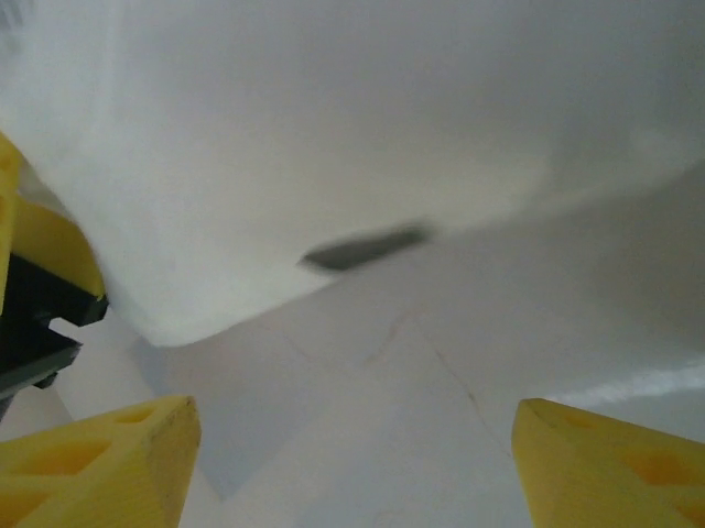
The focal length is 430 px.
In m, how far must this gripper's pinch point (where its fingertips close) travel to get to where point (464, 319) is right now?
0.05

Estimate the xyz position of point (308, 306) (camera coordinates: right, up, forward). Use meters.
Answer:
(-0.017, -0.017, 0.174)

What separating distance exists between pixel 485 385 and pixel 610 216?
2.52 inches

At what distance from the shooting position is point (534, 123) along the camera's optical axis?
98 millimetres

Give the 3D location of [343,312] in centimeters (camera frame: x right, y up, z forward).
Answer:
(-0.3, -1.8, 16.2)

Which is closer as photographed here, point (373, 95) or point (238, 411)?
point (373, 95)

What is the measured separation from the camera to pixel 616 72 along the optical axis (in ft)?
0.28

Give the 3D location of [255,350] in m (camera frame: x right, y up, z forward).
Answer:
(-0.047, -0.042, 0.212)

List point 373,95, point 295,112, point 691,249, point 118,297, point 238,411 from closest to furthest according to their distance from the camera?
point 691,249
point 373,95
point 295,112
point 118,297
point 238,411

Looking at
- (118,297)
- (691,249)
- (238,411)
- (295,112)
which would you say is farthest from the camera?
(238,411)

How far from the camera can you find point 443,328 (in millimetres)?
136

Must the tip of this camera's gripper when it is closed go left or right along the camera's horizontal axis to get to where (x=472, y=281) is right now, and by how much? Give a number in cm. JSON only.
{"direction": "right", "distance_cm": 3.3}

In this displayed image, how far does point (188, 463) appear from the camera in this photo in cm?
9.0

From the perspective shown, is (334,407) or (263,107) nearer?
(263,107)

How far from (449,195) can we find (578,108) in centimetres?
3.7

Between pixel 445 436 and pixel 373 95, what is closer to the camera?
pixel 373 95

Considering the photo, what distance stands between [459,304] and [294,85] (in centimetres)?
8.5

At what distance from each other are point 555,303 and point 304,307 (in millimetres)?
97

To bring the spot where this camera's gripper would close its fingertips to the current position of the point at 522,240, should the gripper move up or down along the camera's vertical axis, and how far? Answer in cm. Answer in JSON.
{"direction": "up", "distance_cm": 4.0}

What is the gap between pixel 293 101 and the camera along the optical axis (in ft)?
0.46

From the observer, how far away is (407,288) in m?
0.14

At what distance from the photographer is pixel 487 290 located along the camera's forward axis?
12.1 cm

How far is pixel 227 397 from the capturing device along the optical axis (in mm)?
253

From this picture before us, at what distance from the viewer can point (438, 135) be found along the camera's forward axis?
113mm

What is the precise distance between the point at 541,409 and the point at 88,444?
8.2cm

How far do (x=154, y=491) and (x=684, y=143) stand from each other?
11.8 cm

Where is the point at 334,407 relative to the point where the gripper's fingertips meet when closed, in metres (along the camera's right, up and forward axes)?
(-0.008, -0.029, 0.095)
